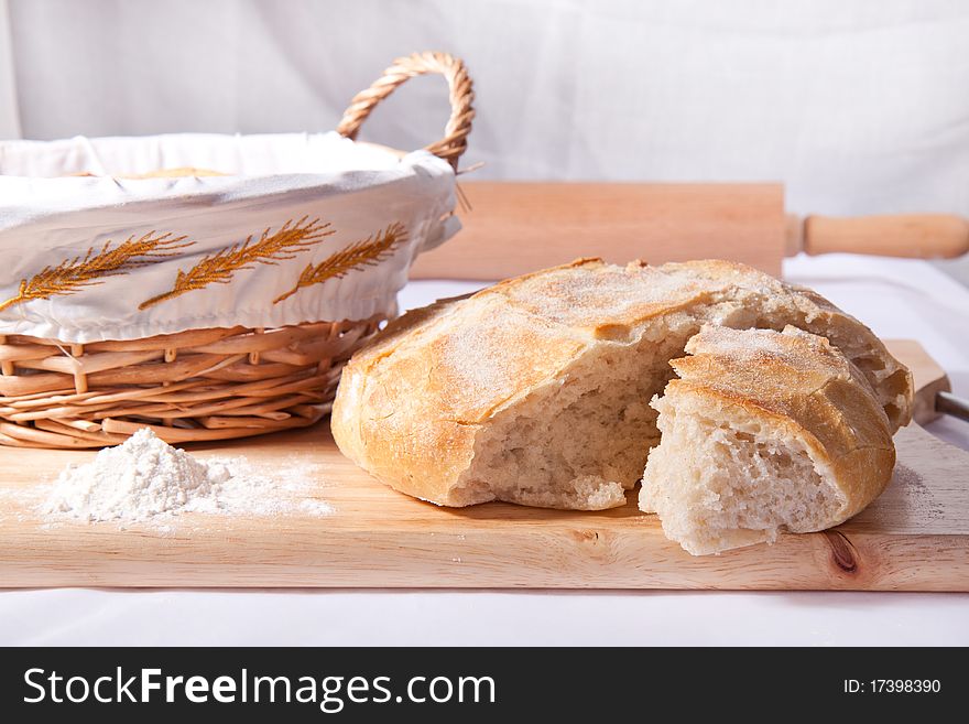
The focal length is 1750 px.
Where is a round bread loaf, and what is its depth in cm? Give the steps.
Position in the image: (562, 378)
Opposite edges: (333, 431), (857, 321)
Size in the image = √((857 - 333)² + (431 - 321)²) = 535 px
Actual size ≈ 21.6 cm
Depth = focal length × actual size / size in the image = 1750 × 21.6 / 535 = 70.7 cm
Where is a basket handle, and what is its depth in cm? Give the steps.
Position in the image: (402, 75)
Opposite edges: (355, 96), (470, 104)
Size in the image = √((470 - 355)² + (104 - 96)²) = 115 px
Actual size ≈ 5.7 cm
Depth = focal length × actual size / size in the image = 1750 × 5.7 / 115 = 86.7 cm
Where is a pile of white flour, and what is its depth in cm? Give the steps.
Position in the image: (172, 485)
Opposite edges: (55, 483), (330, 509)
Size in the image = √((330 - 55)² + (509 - 483)²) = 276 px
Actual size ≈ 11.0 cm
Depth = focal length × actual size / size in the image = 1750 × 11.0 / 276 = 69.7 cm
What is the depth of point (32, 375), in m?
0.763
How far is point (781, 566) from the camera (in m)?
0.658
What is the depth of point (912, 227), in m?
1.165
